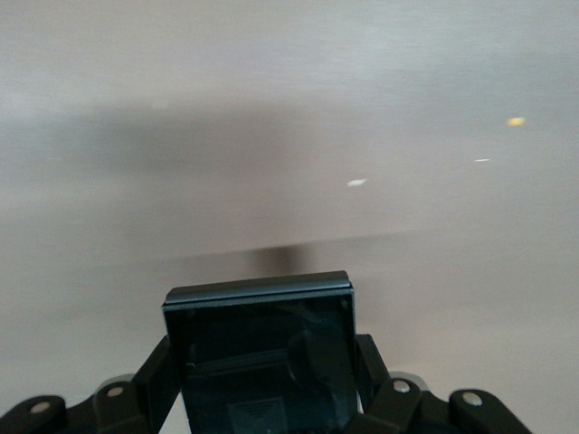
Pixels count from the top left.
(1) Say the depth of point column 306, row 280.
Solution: 14.0 centimetres
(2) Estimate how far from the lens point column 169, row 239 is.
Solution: 18.0 centimetres
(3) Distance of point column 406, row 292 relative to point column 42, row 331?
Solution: 20.6 centimetres
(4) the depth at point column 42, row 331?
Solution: 19.5 centimetres
